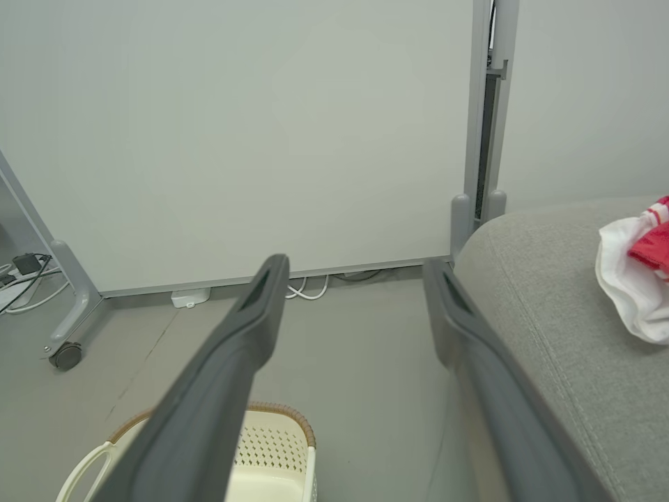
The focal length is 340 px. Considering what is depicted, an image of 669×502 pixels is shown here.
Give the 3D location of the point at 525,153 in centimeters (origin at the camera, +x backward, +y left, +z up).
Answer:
(-67.3, -39.3, 20.1)

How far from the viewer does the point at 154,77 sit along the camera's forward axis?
2.052 feet

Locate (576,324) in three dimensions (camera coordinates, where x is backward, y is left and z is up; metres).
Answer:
(-0.269, -0.202, -0.062)

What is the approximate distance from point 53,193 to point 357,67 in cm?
70.3

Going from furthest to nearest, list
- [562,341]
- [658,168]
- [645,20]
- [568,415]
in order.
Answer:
[658,168] > [645,20] > [562,341] > [568,415]

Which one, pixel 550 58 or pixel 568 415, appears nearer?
pixel 568 415

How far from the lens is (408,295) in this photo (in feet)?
2.75

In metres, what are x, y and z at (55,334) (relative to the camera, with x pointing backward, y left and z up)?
(-0.809, 0.644, -0.192)

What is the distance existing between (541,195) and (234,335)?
81.6 centimetres

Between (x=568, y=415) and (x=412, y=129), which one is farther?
(x=412, y=129)

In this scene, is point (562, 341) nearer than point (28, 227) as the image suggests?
Yes

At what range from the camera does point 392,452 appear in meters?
0.54

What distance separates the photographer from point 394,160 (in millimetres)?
694

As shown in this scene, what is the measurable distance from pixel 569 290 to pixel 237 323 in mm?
323

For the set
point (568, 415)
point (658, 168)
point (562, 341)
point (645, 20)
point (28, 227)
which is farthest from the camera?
point (28, 227)

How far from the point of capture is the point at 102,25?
0.58m

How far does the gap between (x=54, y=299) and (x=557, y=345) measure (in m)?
1.31

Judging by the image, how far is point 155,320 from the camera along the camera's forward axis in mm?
911

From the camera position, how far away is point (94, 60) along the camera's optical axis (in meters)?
0.61

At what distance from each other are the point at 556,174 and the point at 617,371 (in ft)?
1.96

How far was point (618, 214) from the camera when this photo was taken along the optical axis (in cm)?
37.7

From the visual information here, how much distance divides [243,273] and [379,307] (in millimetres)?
347

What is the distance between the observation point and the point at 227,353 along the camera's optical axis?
74 mm
